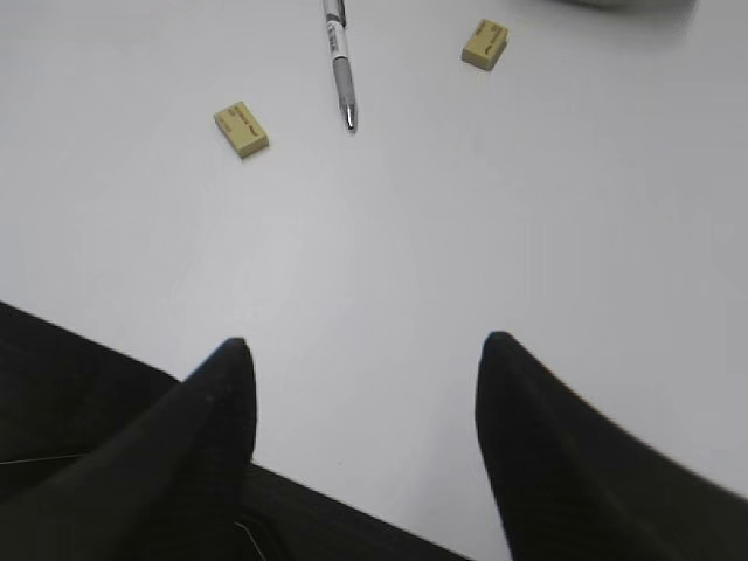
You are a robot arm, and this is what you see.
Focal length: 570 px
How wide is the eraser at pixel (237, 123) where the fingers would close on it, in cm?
Around 2.1 cm.
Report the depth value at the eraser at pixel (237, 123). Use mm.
Around 362 mm.
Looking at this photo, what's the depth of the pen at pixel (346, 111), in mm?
Around 376 mm.
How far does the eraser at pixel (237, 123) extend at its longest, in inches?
Around 1.3 in.
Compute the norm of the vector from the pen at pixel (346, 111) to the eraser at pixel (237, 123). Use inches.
Around 2.8 in.
